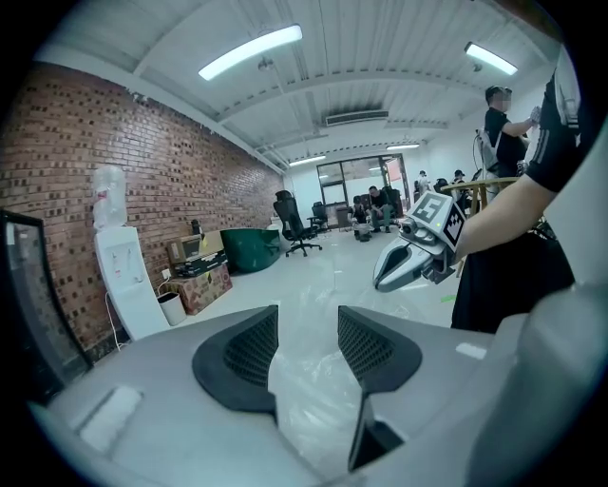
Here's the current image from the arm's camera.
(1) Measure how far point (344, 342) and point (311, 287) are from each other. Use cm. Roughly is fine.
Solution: That's roughly 128 cm.
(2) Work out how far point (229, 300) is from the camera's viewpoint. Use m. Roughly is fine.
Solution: Depth: 1.25 m.
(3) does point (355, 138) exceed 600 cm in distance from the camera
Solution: No
